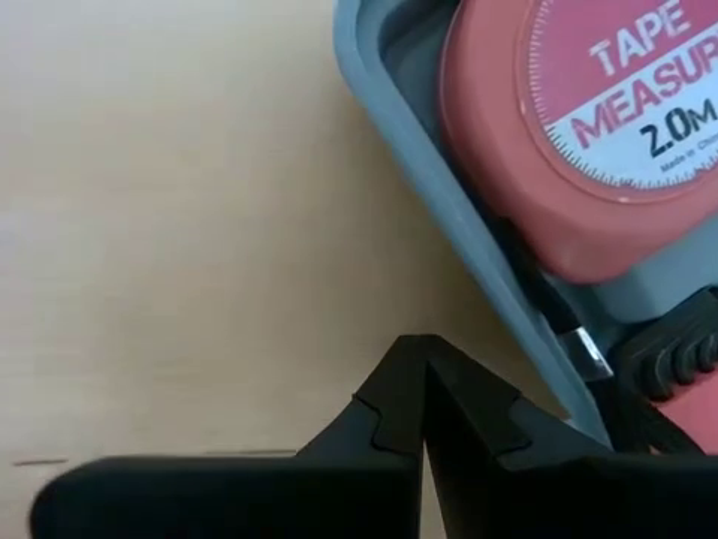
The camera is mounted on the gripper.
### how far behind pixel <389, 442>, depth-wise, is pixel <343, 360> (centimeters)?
about 4.7 cm

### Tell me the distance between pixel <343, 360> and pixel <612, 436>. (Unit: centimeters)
about 5.6 cm

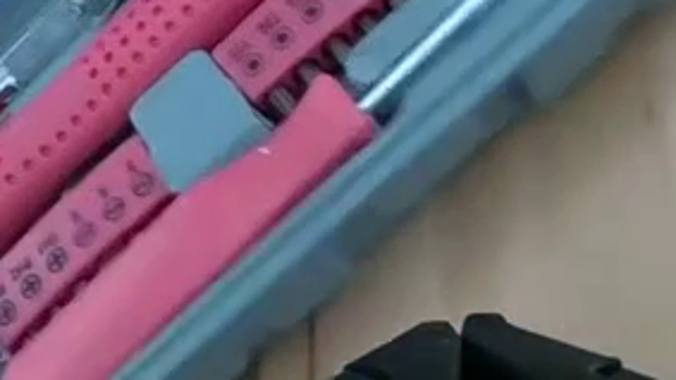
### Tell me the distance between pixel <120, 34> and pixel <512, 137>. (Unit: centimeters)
about 9.2 cm

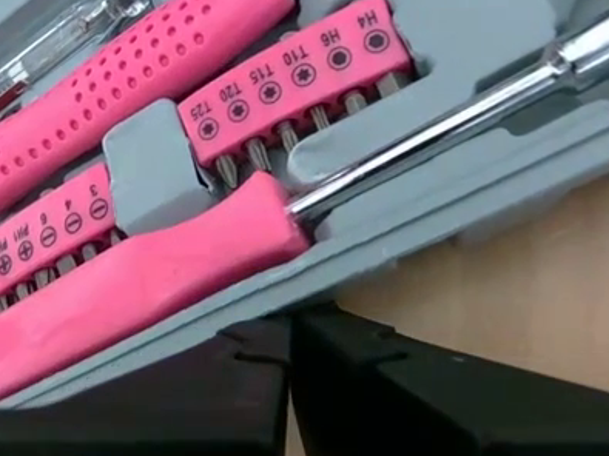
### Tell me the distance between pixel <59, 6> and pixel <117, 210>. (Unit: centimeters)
about 7.4 cm

